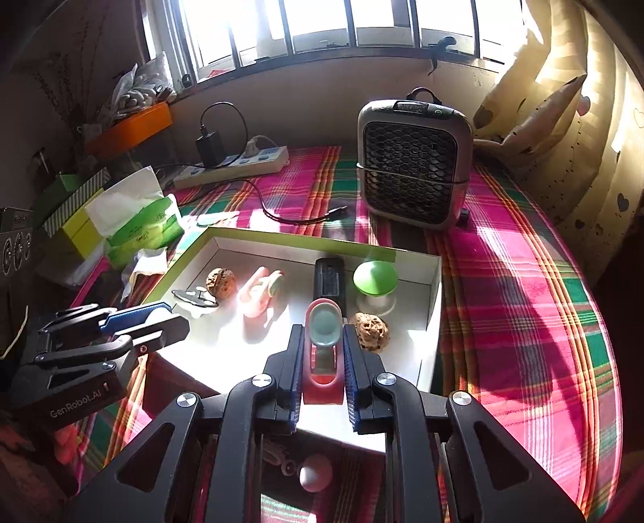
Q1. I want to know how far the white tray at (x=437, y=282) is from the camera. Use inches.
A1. 6.7 in

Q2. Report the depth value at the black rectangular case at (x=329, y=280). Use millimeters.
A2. 196 mm

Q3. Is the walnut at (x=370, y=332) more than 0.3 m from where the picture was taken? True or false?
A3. false

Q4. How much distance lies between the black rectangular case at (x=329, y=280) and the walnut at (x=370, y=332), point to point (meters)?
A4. 0.059 m

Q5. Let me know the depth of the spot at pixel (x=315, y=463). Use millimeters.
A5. 107 mm

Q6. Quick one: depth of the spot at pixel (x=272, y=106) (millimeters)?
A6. 477 mm

